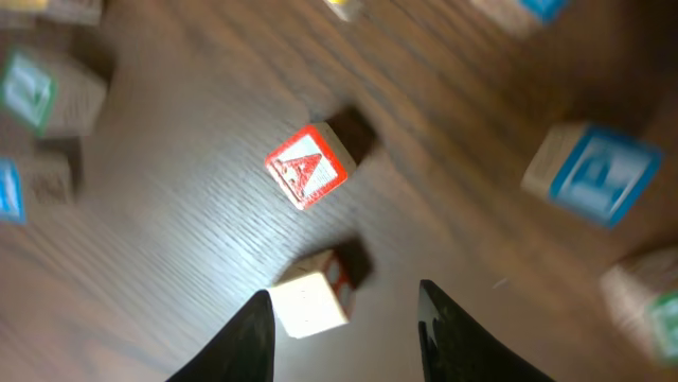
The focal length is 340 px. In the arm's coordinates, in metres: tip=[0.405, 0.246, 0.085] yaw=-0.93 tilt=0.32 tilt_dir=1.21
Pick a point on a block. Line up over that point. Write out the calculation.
Block: at (591, 170)
Where the gripper would land: (365, 227)
Offset right in the picture: about 0.088 m
Offset up in the picture: about 0.036 m
Picture right, in the arm's axes = (cos(yaw), sin(yaw)) = (cos(-0.93), sin(-0.93)) = (0.598, -0.802)
Picture up, in the arm's axes = (-sin(yaw), cos(yaw)) = (0.802, 0.598)
Move = offset right * picture right + offset up * picture up = 0.088 * (0.598, -0.802) + 0.036 * (0.802, 0.598) = (0.081, -0.049) m
Target = tip + move = (0.405, 0.246) + (0.081, -0.049) = (0.486, 0.197) m
Distance to move = sqrt(0.081^2 + (-0.049)^2) = 0.095 m
Lined up before the move (within 0.02 m)? 0.095 >= 0.02, so no
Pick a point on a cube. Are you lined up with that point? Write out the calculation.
Cube: at (311, 293)
Where the gripper would land: (365, 227)
Offset right in the picture: about -0.023 m
Offset up in the picture: about -0.027 m
Picture right, in the arm's axes = (cos(yaw), sin(yaw)) = (cos(-0.93), sin(-0.93)) = (0.598, -0.802)
Picture up, in the arm's axes = (-sin(yaw), cos(yaw)) = (0.802, 0.598)
Move = offset right * picture right + offset up * picture up = -0.023 * (0.598, -0.802) + (-0.027) * (0.802, 0.598) = (-0.035, 0.002) m
Target = tip + move = (0.405, 0.246) + (-0.035, 0.002) = (0.370, 0.248) m
Distance to move = sqrt((-0.035)^2 + 0.002^2) = 0.035 m
Lined up (within 0.02 m)? 0.035 >= 0.02, so no
